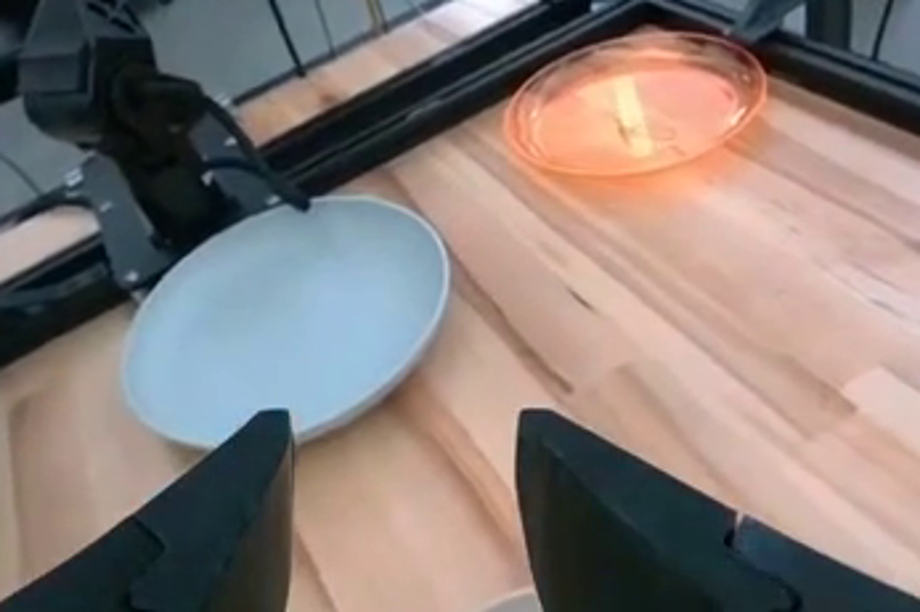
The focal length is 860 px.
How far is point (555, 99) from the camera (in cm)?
58.1
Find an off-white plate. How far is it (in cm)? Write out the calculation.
Pixel: (285, 324)
Edge pixels: (129, 405), (444, 247)
Size in the image = √((444 - 129)² + (405 - 247)²) = 352 px
Physical size ≈ 19.2 cm
Depth = focal length · physical size / size in the image = 860 · 19.2 / 352 = 46.9 cm
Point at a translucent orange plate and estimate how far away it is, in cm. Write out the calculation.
Pixel: (640, 102)
Edge pixels: (506, 138), (761, 74)
Size in the image = √((761 - 506)² + (138 - 74)²) = 263 px
Physical size ≈ 15.8 cm
Depth = focal length · physical size / size in the image = 860 · 15.8 / 263 = 51.7 cm
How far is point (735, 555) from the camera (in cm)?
6.8
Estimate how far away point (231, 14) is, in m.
3.040
